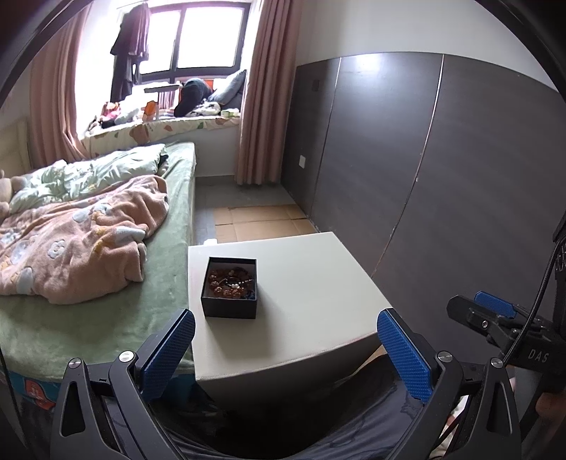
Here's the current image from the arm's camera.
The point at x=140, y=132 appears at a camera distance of 1.353 m.
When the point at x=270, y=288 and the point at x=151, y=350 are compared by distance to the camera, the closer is the point at x=151, y=350.
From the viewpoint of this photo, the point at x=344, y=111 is 1.021 m away.
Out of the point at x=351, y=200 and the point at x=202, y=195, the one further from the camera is the point at x=202, y=195.
